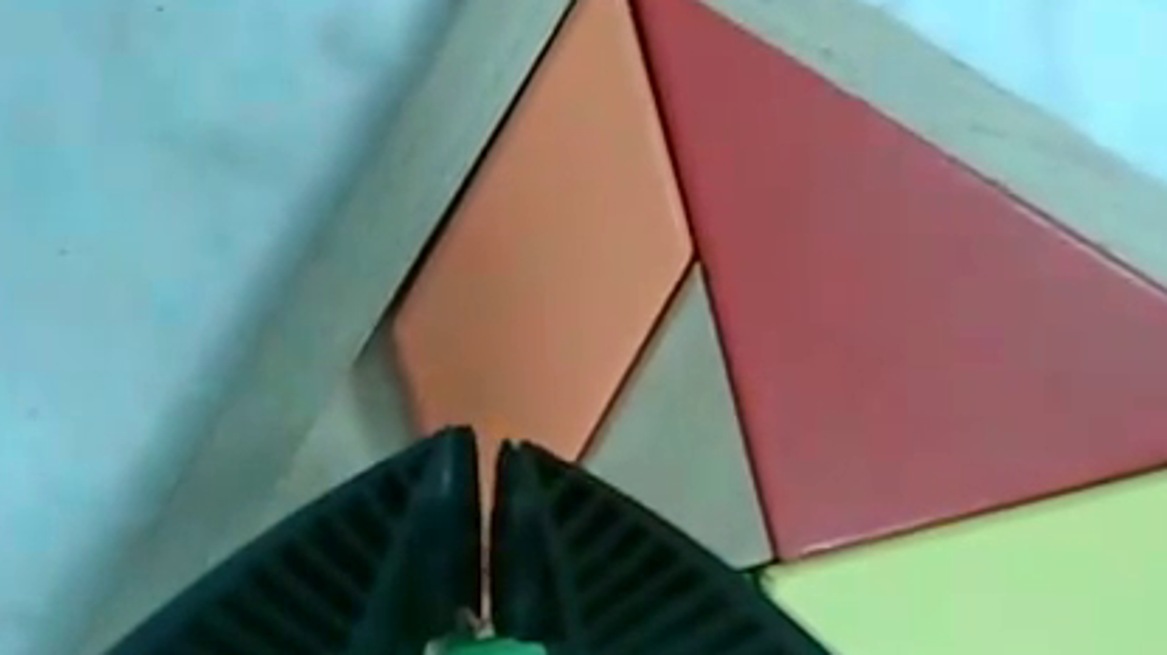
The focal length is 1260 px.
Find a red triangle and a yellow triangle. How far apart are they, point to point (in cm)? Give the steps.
Red triangle: pixel (943, 358), depth ~ 14.0 cm
Yellow triangle: pixel (1036, 633), depth ~ 14.2 cm
Gap across the image ~ 3.3 cm
Depth gap = 14.2 - 14.0 = 0.2 cm
Straight-line distance = sqrt(gap across the image**2 + depth gap**2) = sqrt(3.3**2 + 0.2**2) = 3.3 cm
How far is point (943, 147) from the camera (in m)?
0.140
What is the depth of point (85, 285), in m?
0.140
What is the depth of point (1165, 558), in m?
0.143
